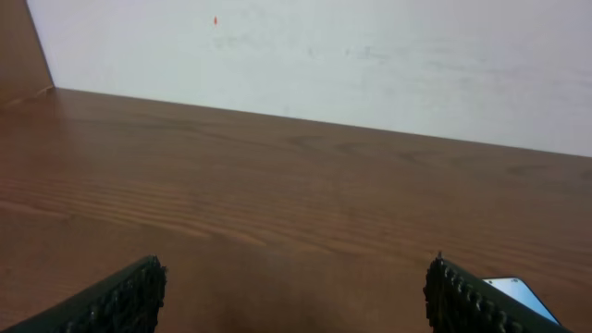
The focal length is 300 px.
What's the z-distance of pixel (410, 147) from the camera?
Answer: approximately 56.1 centimetres
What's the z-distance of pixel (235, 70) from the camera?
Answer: approximately 58.1 centimetres
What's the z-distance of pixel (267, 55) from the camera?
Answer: approximately 56.2 centimetres
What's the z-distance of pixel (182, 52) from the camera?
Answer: approximately 57.2 centimetres
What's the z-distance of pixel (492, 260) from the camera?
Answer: approximately 33.5 centimetres
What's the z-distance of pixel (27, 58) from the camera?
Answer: approximately 56.6 centimetres
